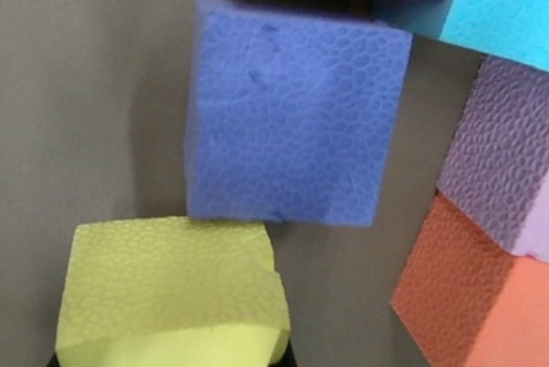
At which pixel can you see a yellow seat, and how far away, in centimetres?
yellow seat not visible
